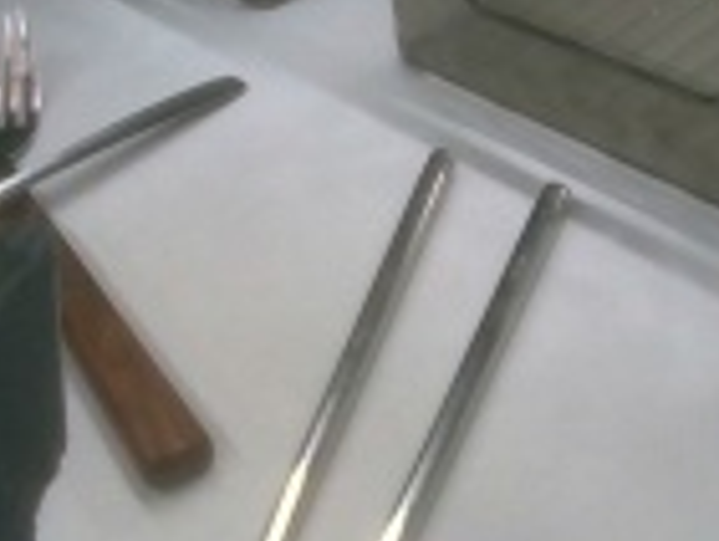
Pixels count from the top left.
Q: What's the range from the camera to the spot at x=502, y=533?
A: Maybe 8.7 in.
Q: How far into the scene is the spot at x=400, y=293, counting from the camera?
A: Roughly 10.7 in.
Q: Am I right that the spot at x=339, y=487 is closer to the camera than the spot at x=339, y=38, or not? (Y/N)
A: Y.
Q: Where along the depth axis is the spot at x=303, y=415, counting from the camera?
A: Its depth is about 9.7 in.
Q: camera to the spot at x=68, y=349 distance pls
A: About 10.2 in from the camera.
Q: Looking at this photo, what's the depth of the spot at x=675, y=12?
A: About 10.6 in.
Q: Report the point-to-point distance between the spot at x=675, y=12 and the spot at x=339, y=487.
A: Somewhere around 5.5 in.
